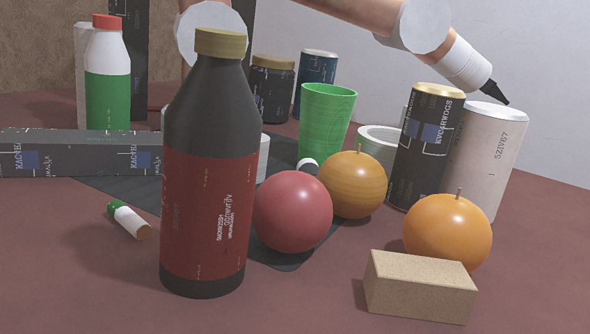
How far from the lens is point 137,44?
22.46 inches

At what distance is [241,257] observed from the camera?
284 mm

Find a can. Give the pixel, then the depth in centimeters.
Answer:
[483,154], 41.0 centimeters

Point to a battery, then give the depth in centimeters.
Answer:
(129, 220), 33.0 centimeters

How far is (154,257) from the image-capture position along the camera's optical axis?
1.018ft

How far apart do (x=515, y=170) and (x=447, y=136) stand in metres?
0.31

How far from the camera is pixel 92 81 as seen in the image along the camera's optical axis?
0.46 metres

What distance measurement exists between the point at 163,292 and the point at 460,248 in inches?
8.41

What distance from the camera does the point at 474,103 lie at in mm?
432

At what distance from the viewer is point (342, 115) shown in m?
0.48

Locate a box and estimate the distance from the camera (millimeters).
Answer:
(79,152), 406 millimeters

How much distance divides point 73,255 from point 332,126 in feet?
0.97

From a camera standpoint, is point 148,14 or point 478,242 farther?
point 148,14

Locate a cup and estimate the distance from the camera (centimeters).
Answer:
[323,120], 48.1 centimeters

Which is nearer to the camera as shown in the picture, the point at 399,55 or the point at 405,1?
the point at 405,1

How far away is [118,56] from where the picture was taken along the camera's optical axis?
0.46 m

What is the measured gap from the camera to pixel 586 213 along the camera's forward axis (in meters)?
0.53

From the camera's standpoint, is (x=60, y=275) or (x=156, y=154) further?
(x=156, y=154)

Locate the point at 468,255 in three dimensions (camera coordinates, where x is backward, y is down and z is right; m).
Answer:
(-0.311, 0.066, 0.130)

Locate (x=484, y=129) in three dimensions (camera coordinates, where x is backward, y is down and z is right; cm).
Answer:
(-40.4, -3.7, 18.4)

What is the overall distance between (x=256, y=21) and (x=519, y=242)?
0.87 m
